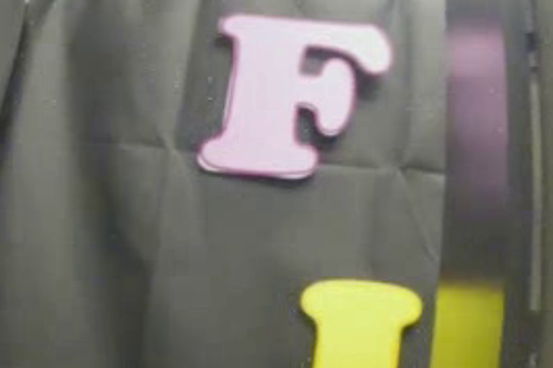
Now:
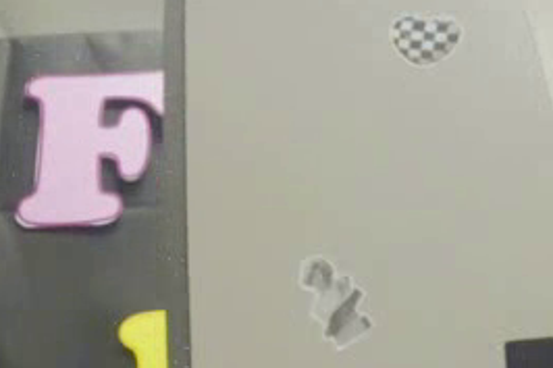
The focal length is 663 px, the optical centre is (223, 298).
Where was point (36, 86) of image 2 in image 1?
[232, 23]
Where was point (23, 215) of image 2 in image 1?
[206, 157]
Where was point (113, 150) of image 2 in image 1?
[312, 101]
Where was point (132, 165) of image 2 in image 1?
[332, 119]
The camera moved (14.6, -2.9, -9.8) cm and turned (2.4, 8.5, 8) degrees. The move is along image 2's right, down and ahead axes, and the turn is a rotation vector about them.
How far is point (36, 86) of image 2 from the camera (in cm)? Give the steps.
Match in image 1: (232, 23)
Lens distortion: too large to triangulate
Depth by eye ≈ 120.5 cm
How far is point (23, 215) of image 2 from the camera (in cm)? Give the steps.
Match in image 1: (206, 157)
Lens distortion: too large to triangulate
Depth by eye ≈ 114.1 cm
